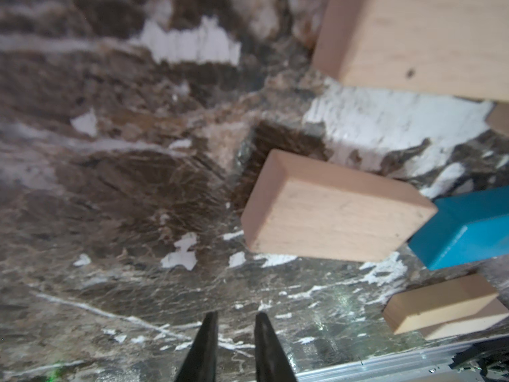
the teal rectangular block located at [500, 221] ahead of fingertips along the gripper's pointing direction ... 0.011 meters
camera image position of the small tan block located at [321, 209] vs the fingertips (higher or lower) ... higher
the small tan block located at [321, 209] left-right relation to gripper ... right
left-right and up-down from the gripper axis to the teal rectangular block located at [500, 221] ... 0.102 meters right / 0.041 meters up
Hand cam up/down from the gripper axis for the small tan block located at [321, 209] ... up
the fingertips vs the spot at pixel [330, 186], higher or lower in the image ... lower
